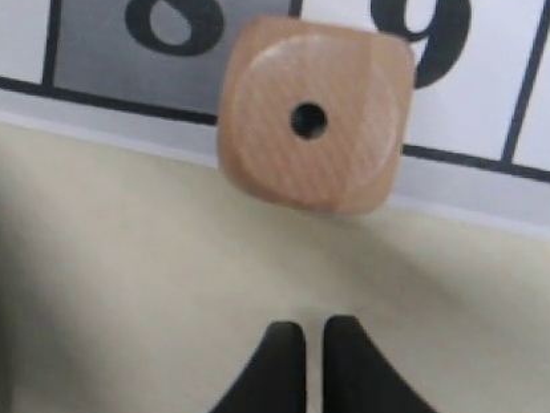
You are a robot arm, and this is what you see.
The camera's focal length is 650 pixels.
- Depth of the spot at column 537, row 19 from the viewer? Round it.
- around 5 inches
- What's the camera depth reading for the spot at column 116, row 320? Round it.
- around 6 inches
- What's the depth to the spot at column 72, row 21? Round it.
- around 5 inches
